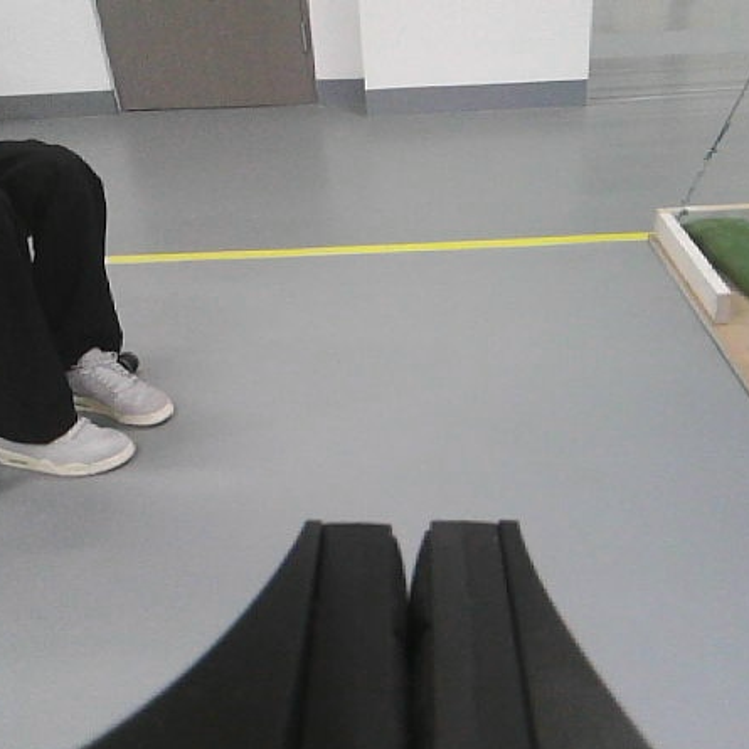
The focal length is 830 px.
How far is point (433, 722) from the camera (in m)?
0.092
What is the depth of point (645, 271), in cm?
221.4
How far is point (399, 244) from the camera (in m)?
2.457
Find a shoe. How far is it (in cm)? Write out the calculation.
Location: (106, 387)
Endpoints: (76, 364), (149, 424)
Apparent size = sqrt((149 - 76)^2 + (424 - 364)^2) = 94 px
Real size ≈ 19.2 cm
Distance from the camera = focal length * real size / apparent size = 830 * 19.2 / 94 = 169.5 cm
